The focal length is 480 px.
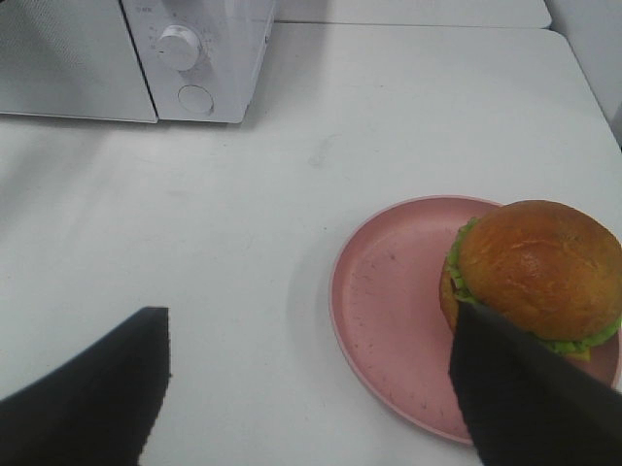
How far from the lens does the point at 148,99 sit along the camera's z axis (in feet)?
1.681

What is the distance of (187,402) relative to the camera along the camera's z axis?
1.157 feet

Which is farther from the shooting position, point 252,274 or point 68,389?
point 252,274

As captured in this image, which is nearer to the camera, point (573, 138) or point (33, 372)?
point (33, 372)

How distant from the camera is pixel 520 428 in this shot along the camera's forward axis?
0.292ft

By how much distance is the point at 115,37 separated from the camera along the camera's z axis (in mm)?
459

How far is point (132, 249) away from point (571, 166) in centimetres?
44.3

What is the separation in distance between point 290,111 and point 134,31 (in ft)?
0.613

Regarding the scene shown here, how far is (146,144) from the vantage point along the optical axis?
0.532m

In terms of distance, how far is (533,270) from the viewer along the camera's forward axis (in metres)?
0.308

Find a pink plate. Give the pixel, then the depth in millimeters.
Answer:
(389,311), 391 millimeters

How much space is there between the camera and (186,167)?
508mm

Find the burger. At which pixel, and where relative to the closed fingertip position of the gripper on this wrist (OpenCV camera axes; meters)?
[535,263], offset (0.141, 0.000, 0.188)

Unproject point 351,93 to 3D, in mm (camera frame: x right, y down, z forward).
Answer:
(48, -147, 589)

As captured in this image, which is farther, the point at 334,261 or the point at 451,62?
the point at 451,62

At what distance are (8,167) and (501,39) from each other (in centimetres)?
62.6

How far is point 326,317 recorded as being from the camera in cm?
39.5

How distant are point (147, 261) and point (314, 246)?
0.489 ft

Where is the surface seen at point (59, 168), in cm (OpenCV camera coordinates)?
(-26.2, -4.8, 50.9)
